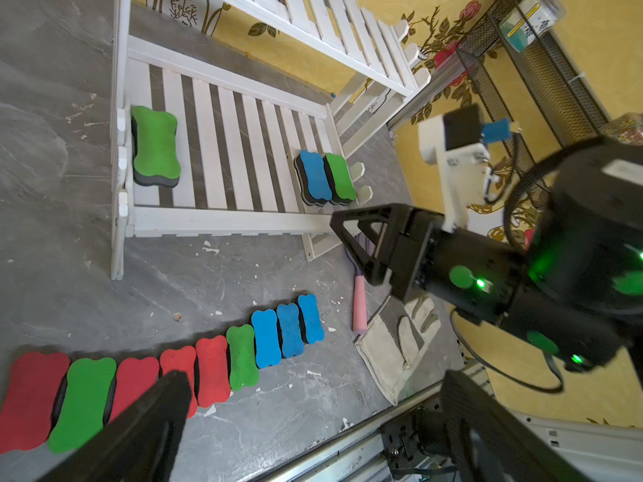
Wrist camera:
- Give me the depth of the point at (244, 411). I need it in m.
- approx. 0.347 metres
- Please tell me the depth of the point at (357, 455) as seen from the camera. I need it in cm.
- approx. 41.9 centimetres
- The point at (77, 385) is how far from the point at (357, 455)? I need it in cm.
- approx. 37.6 centimetres
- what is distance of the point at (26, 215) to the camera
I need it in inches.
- approx. 11.0 inches
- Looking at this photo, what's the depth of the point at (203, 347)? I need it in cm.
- approx. 32.5 centimetres
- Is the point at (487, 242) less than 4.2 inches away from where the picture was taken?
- no
